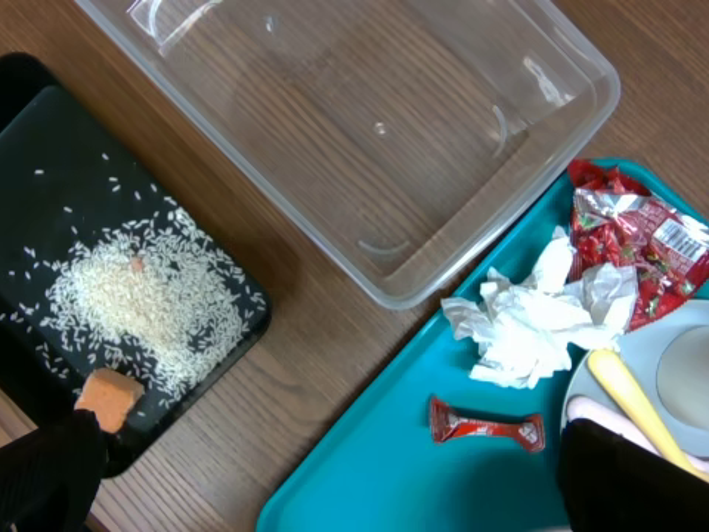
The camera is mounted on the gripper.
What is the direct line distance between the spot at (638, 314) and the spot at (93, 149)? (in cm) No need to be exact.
The distance from the spot at (638, 314) to the spot at (93, 149) is 42 centimeters.
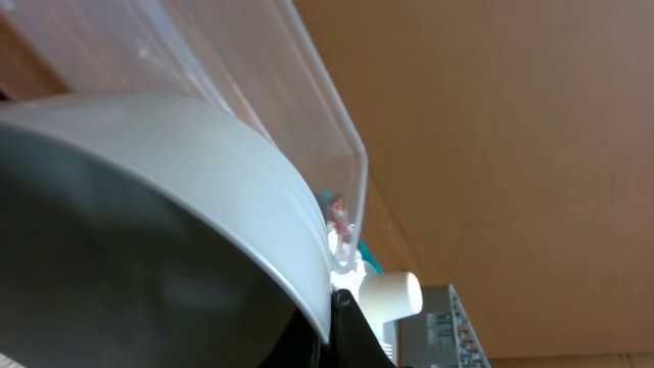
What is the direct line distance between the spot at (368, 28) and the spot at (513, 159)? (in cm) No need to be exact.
The distance from the spot at (368, 28) to the spot at (513, 159) is 39 centimeters.
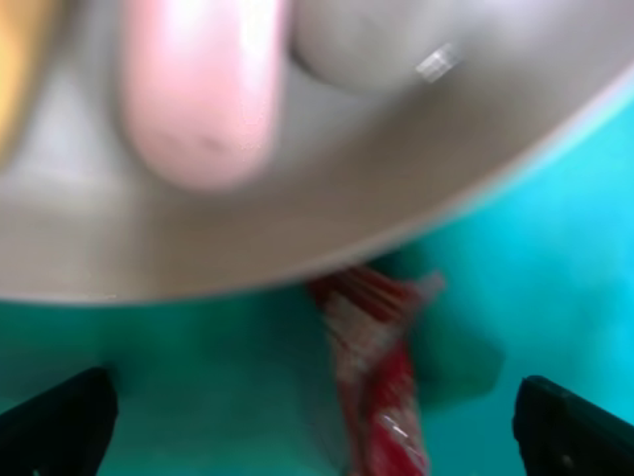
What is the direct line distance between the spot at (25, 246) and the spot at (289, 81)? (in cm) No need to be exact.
The distance from the spot at (25, 246) to the spot at (289, 81) is 5 centimeters.
